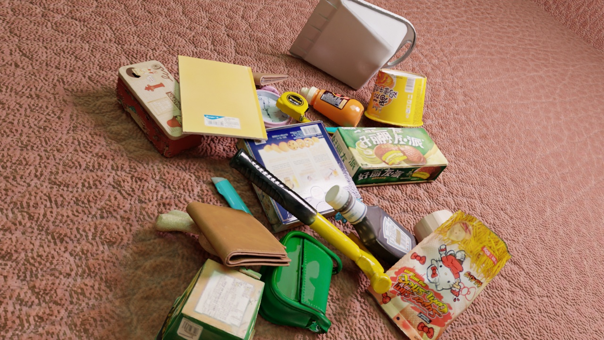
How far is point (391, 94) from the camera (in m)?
0.941
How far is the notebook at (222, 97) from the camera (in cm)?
78.1
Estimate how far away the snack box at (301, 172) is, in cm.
78.1
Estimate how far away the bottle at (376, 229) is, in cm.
72.9
